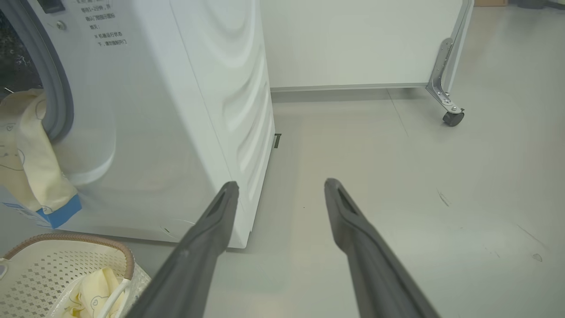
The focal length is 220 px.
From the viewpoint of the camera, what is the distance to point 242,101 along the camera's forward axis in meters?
0.414

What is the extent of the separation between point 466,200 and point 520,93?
0.681m

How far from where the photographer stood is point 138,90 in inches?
8.50

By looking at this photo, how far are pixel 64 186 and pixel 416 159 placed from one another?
803 millimetres

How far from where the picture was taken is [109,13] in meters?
0.169

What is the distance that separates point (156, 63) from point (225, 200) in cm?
17.5

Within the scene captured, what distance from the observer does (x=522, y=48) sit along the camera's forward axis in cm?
112.6

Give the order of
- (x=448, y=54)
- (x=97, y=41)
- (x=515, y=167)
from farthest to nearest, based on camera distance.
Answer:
(x=448, y=54) → (x=515, y=167) → (x=97, y=41)

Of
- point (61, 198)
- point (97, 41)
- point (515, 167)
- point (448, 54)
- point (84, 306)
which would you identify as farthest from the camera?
point (448, 54)

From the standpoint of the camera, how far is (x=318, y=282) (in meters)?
0.419

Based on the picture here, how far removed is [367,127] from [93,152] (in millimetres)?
738

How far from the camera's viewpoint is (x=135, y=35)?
180 mm

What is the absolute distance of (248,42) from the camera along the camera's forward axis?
0.436 meters

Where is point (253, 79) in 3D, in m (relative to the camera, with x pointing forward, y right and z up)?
(0.475, -0.066, 0.171)

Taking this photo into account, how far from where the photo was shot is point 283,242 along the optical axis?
1.603 ft

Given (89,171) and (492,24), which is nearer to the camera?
(89,171)

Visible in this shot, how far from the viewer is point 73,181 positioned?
0.354 m

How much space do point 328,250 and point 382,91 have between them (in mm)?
741

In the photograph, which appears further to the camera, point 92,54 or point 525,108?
point 525,108

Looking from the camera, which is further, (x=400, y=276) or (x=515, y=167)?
(x=515, y=167)

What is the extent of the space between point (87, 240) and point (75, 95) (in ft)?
0.863

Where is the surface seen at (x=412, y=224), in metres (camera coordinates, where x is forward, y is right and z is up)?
(0.495, 0.294, -0.150)

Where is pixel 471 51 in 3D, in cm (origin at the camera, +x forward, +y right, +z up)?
(117.0, 103.8, 59.0)
